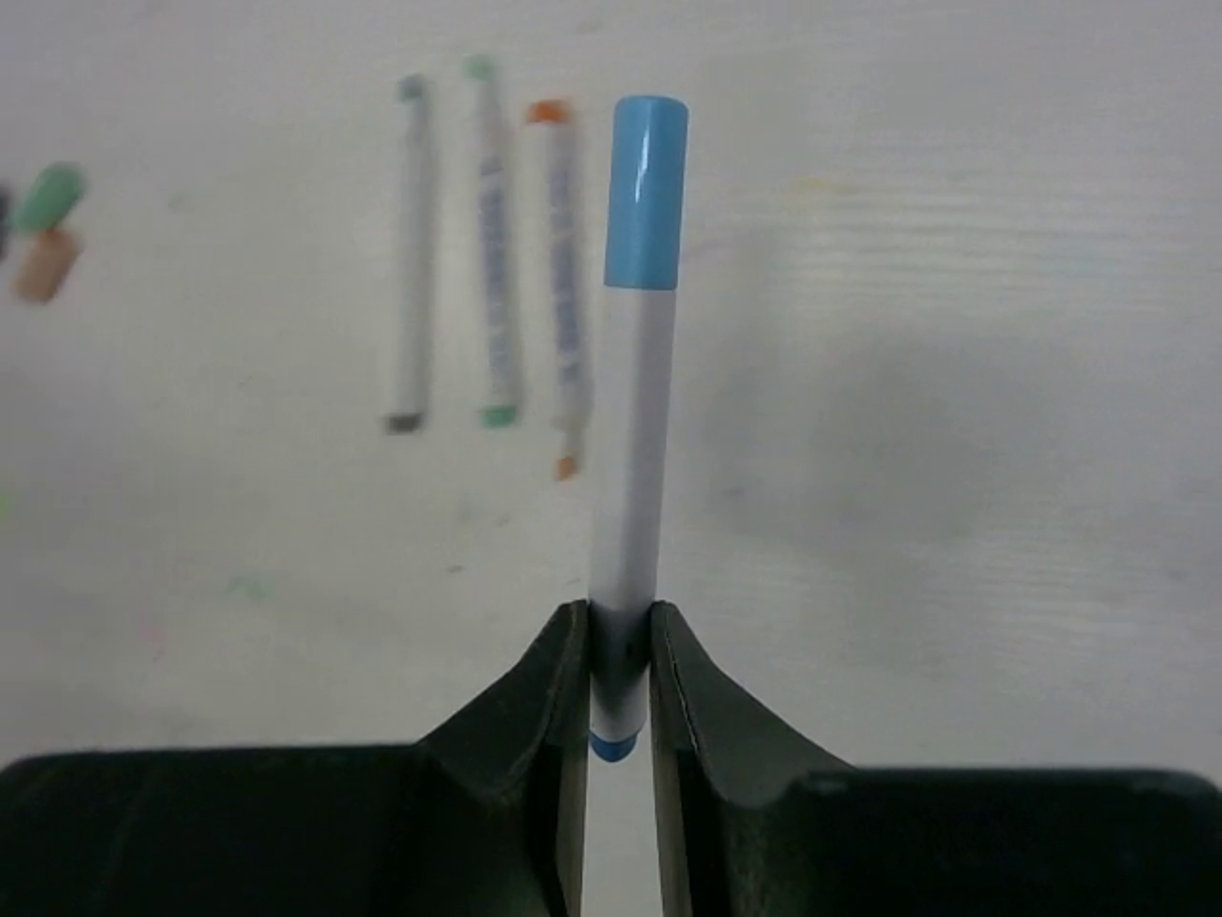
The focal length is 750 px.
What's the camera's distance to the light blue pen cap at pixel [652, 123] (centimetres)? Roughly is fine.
It's roughly 12 cm from the lens.
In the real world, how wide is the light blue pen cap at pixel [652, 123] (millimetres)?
roughly 12 mm
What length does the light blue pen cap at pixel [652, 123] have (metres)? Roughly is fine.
Around 0.03 m, longest side.
